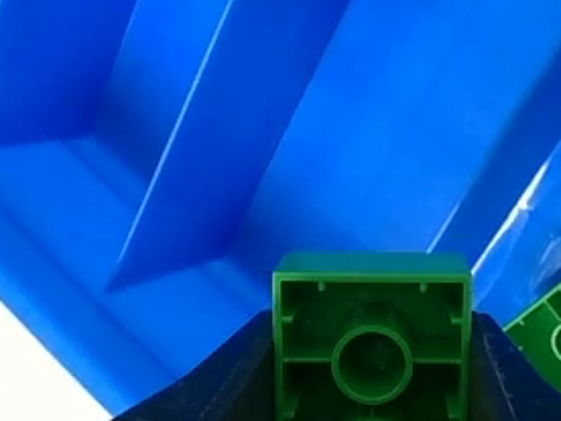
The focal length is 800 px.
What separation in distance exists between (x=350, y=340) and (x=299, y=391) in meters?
0.015

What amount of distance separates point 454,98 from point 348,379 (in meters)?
0.136

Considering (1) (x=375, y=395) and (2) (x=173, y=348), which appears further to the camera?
(2) (x=173, y=348)

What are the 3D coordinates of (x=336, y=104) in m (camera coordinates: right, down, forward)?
(0.019, -0.035, 0.269)

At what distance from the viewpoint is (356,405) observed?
138 millimetres

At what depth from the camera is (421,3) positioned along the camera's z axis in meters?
0.245

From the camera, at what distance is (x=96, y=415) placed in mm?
378

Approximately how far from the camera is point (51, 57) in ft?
0.994

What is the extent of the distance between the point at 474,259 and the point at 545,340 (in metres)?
0.036

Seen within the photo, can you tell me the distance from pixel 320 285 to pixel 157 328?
13.7 centimetres

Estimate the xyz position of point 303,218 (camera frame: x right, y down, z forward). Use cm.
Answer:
(0.9, 0.3, 28.6)

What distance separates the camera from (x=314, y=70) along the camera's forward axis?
27.0cm

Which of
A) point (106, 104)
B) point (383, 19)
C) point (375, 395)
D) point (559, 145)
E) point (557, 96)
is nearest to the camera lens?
point (375, 395)

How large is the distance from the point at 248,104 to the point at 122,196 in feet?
0.274

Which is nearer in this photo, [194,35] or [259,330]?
[259,330]

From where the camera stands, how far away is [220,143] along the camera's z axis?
0.258 meters

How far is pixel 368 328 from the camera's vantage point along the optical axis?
0.424 ft

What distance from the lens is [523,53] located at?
22.8cm

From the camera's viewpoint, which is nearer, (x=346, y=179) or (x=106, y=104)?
(x=346, y=179)

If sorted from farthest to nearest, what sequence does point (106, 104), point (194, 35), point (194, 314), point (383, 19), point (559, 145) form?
point (106, 104) > point (194, 35) > point (194, 314) > point (383, 19) > point (559, 145)

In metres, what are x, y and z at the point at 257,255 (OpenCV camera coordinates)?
(-0.008, 0.017, 0.301)

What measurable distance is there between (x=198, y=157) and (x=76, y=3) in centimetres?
8.3

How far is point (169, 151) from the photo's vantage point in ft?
0.789
